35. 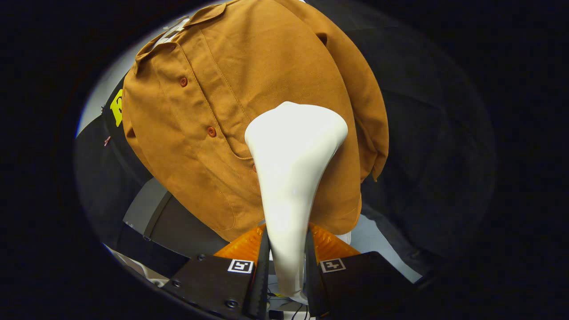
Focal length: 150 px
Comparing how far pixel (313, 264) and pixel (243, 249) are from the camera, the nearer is pixel (313, 264).
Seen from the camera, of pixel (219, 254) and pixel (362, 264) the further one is pixel (219, 254).
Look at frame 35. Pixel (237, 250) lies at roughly 88 mm from the camera.
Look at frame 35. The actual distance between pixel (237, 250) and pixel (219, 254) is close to 15 mm.
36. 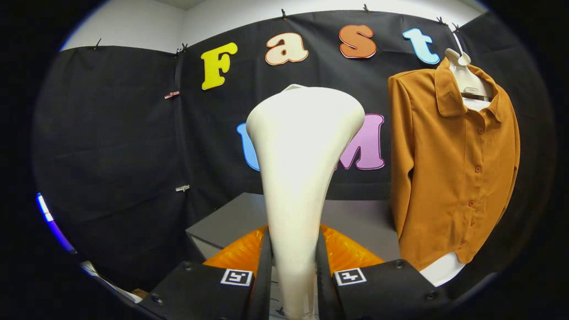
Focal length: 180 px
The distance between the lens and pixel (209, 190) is 1105 mm.
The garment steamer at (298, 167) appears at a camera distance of 116 mm.
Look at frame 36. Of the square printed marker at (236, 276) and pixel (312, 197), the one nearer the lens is the square printed marker at (236, 276).
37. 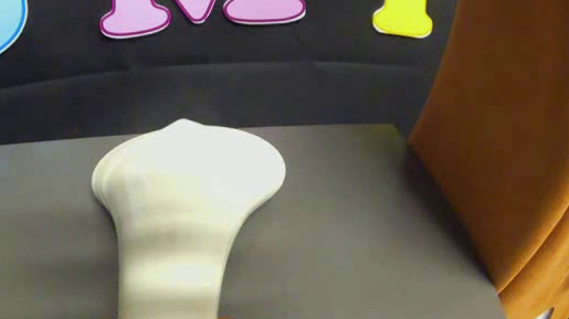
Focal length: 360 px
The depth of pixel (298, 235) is 192 mm.
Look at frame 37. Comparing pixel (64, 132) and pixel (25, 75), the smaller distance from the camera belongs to pixel (25, 75).
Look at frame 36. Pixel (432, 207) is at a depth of 259 mm.
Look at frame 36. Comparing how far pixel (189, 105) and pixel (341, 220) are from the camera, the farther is pixel (189, 105).
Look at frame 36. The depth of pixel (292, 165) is 117 mm.
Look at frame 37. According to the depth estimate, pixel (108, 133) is 573 mm from the camera.
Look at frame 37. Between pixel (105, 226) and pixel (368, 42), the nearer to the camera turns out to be pixel (105, 226).
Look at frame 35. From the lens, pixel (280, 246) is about 103 mm away.
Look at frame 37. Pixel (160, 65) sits 531 mm from the camera.
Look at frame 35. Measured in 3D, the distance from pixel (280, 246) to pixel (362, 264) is 69 mm.
